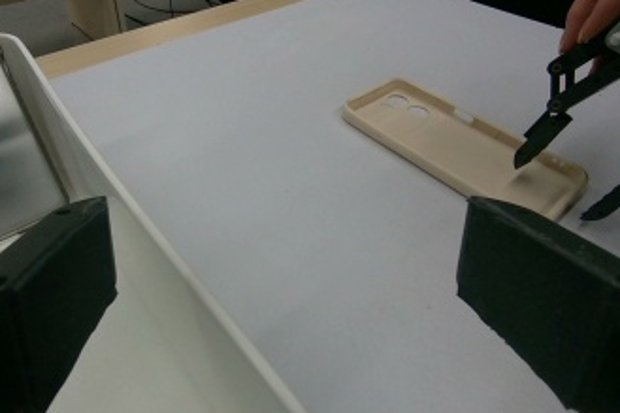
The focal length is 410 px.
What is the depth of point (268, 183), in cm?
28.5
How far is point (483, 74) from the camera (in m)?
0.405
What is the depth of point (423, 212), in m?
0.270
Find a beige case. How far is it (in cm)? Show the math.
Pixel: (458, 148)
Edge pixels: (355, 98), (571, 205)
Span in pixels = sqrt((571 - 355)^2 + (205 - 98)^2) = 241 px
Real span ≈ 17.5 cm
Distance = focal length * real span / span in pixels = 410 * 17.5 / 241 = 29.8 cm
